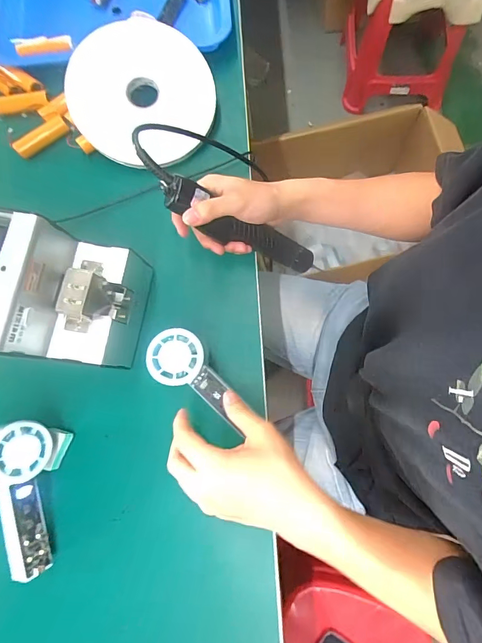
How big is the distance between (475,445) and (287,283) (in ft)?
1.440

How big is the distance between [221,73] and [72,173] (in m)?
0.240

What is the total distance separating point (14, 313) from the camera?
1.153 feet

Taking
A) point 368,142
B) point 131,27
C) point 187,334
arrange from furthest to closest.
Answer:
1. point 368,142
2. point 131,27
3. point 187,334

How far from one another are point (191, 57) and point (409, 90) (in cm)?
105.6

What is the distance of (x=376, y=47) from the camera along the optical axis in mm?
1106

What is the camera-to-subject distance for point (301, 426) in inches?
25.59

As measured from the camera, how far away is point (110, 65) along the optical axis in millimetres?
476

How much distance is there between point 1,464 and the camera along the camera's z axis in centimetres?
40.4

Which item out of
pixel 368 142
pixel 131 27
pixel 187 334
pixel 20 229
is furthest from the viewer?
pixel 368 142

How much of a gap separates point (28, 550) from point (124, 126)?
48.4 centimetres

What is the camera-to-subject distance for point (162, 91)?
48.0 cm

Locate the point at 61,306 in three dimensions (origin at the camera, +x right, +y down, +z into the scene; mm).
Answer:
(-166, -17, 381)

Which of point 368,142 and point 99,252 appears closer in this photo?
point 99,252

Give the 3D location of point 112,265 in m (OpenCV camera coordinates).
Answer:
(-0.130, -0.061, 0.409)

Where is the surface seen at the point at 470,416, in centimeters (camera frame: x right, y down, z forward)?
(15.7, 6.4, 24.3)

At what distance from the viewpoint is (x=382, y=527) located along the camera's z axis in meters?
0.335

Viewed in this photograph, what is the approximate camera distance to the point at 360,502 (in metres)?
0.556

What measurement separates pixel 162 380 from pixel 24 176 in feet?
1.149

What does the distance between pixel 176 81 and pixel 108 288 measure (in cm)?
28.8

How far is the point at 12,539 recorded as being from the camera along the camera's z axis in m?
0.419

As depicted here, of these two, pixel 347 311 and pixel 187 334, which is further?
pixel 347 311
